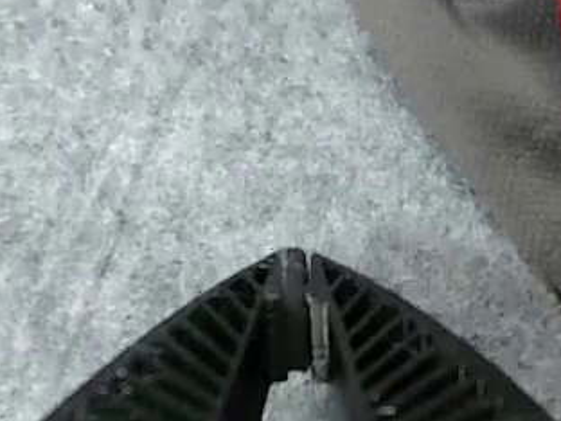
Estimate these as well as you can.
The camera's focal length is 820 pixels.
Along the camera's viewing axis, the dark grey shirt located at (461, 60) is 134 millimetres out.
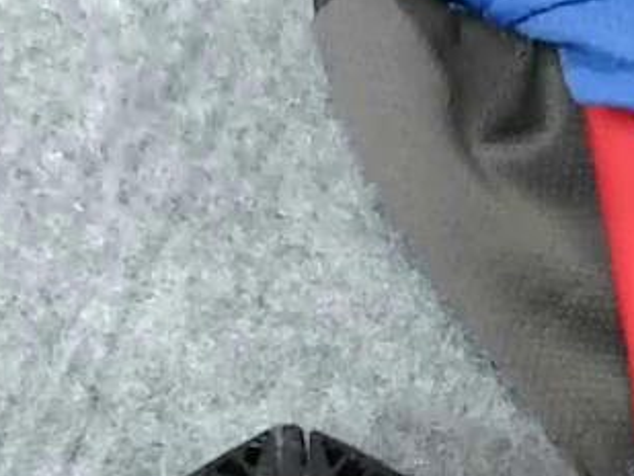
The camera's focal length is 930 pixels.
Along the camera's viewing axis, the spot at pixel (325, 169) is 150 millimetres out.
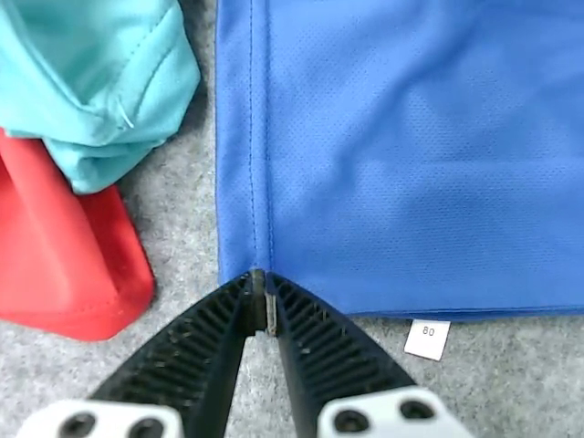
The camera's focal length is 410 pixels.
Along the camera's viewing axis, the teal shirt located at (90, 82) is 122 millimetres out.
